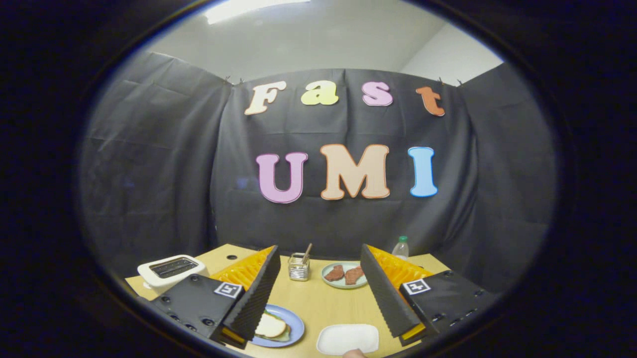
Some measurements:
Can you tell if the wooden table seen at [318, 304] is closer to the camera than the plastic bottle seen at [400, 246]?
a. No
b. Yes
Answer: b.
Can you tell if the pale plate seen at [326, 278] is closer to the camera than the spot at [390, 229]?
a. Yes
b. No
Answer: a.
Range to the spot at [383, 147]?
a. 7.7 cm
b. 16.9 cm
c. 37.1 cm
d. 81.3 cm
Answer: d.
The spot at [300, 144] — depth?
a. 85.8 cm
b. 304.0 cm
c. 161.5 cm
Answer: a.
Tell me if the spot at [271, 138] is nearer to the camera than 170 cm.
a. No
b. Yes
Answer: b.
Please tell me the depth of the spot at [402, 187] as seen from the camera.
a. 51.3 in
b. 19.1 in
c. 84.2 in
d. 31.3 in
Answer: d.
